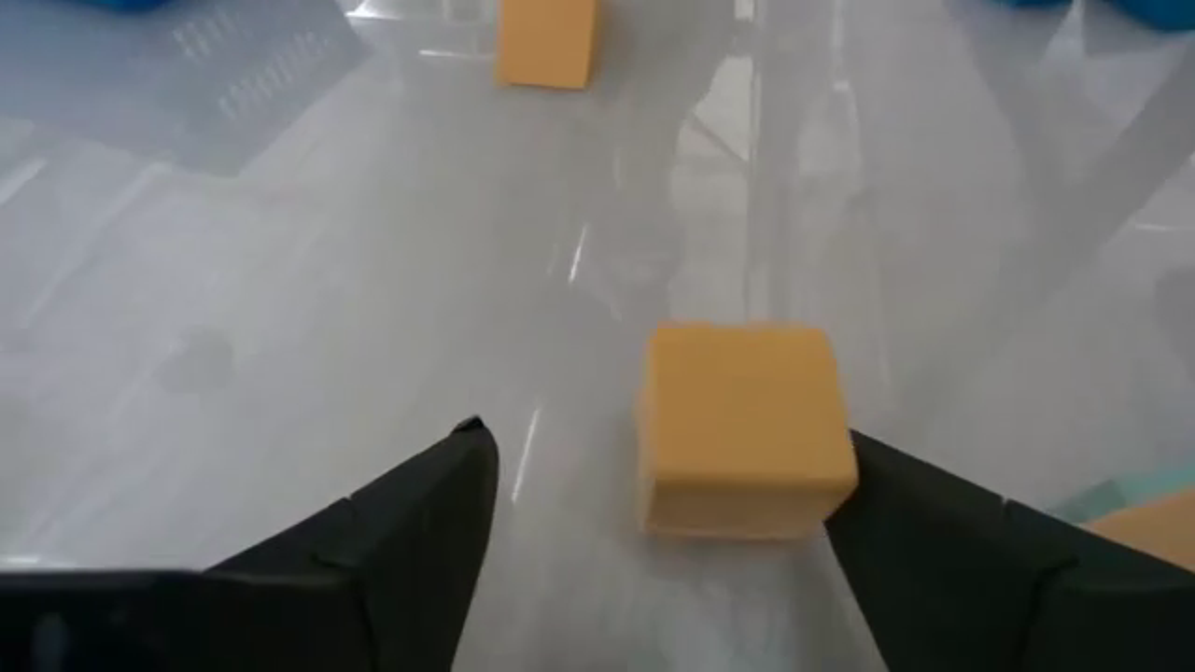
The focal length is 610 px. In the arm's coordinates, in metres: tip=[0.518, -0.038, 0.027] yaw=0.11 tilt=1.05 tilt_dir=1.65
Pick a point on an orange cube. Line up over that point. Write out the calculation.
Orange cube: at (736, 428)
Where the gripper would land: (659, 447)
Offset right in the image ~ 0.009 m
Offset up in the image ~ -0.007 m (as if seen from straight overhead; perspective puts the point's pixel above the landing spot)
Image right, in the arm's axes = (cos(yaw), sin(yaw)) = (cos(0.11), sin(0.11)) = (0.994, 0.110)
Image up, in the arm's axes = (-sin(yaw), cos(yaw)) = (-0.110, 0.994)
Move = offset right * image right + offset up * image up = 0.009 * (0.994, 0.110) + (-0.007) * (-0.110, 0.994) = (0.010, -0.006) m
Goal = tip + move = (0.518, -0.038) + (0.010, -0.006) = (0.528, -0.044) m
Distance to move = sqrt(0.010**2 + (-0.006)**2) = 0.012 m
Lined up already (within 0.02 m)? 0.012 < 0.02, so yes
